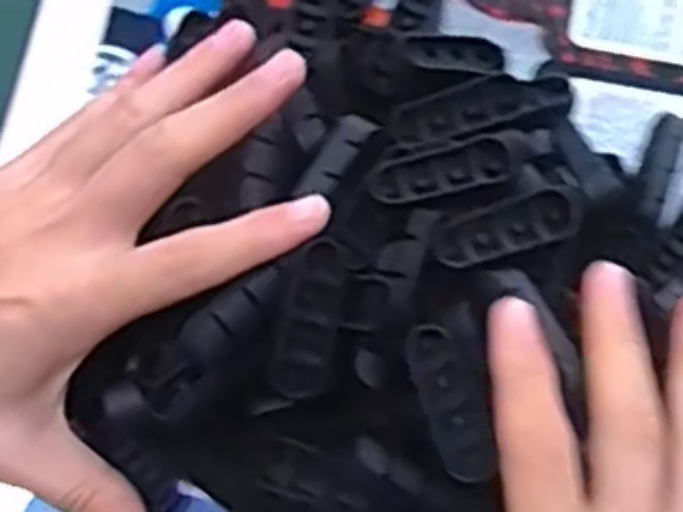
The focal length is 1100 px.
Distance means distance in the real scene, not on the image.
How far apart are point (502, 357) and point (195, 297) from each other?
0.314 feet

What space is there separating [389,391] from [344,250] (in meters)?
0.05

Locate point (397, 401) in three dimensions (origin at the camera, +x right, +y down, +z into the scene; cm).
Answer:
(1.8, 4.7, 34.8)

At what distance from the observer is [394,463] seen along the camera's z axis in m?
0.34

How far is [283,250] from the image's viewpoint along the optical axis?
1.099 feet

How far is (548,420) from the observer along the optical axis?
315mm

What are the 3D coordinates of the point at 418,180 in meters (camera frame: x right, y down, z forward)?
(0.025, -0.024, 0.357)

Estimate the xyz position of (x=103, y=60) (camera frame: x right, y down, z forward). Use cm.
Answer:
(-8.9, -7.3, 42.0)

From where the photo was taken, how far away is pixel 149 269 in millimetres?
339

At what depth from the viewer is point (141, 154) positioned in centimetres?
34.4

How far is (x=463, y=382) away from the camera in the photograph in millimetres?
334

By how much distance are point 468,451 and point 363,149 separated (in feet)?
0.33

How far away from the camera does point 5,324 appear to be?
34.0 cm

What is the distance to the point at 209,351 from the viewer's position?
0.34 m

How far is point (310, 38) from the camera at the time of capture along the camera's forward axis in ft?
1.31

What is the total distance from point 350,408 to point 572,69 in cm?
16.0
